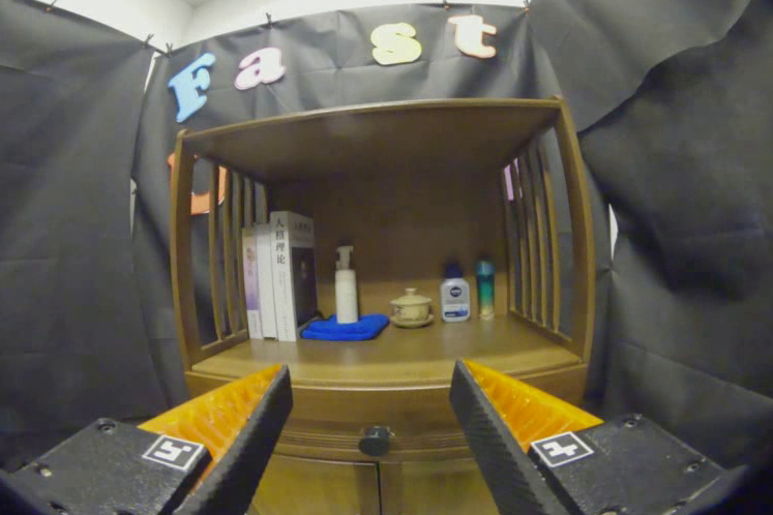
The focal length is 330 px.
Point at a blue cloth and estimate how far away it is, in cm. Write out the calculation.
Pixel: (324, 330)
Edges: (304, 329), (384, 327)
Size in the image = √((384 − 304)² + (329 − 327)²) = 80 px
Physical size ≈ 14.8 cm
Distance from the camera = focal length × physical size / size in the image = 330 × 14.8 / 80 = 61.0 cm
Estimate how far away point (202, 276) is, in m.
1.019
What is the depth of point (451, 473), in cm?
32.1
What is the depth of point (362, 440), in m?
0.322
